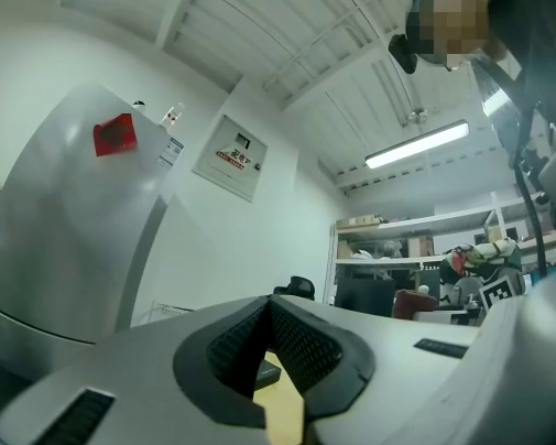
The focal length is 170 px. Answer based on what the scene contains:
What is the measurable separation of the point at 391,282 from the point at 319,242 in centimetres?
96.5

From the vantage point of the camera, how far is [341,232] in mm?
2225

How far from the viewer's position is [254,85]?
53.76 inches

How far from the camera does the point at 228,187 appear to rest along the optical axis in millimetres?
1076

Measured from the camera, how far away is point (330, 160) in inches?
94.47

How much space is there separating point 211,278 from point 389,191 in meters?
2.89

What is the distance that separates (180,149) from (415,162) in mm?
2746

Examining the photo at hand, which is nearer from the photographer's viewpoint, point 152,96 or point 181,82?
point 152,96

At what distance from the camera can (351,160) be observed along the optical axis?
231.6 cm

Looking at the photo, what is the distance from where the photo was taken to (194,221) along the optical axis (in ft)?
2.96

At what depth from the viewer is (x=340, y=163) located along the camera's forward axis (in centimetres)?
243.9

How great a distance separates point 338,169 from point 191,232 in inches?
95.75

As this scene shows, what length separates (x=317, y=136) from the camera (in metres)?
2.00

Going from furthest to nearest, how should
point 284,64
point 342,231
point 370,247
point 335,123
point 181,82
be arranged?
point 370,247
point 342,231
point 335,123
point 284,64
point 181,82

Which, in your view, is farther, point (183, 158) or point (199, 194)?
point (183, 158)

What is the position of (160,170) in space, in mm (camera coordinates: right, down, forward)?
(-447, -194, 528)

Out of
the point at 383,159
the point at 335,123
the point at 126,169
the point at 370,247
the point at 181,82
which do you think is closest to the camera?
the point at 126,169

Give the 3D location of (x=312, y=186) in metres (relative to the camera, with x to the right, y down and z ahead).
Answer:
(0.460, -0.478, 2.174)

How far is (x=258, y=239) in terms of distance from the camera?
1.20 metres

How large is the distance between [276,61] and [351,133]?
4.086ft

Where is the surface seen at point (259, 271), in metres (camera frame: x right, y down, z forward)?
(-0.133, 0.356, 1.176)

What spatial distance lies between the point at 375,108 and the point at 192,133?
1896 mm

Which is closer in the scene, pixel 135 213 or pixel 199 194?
pixel 135 213
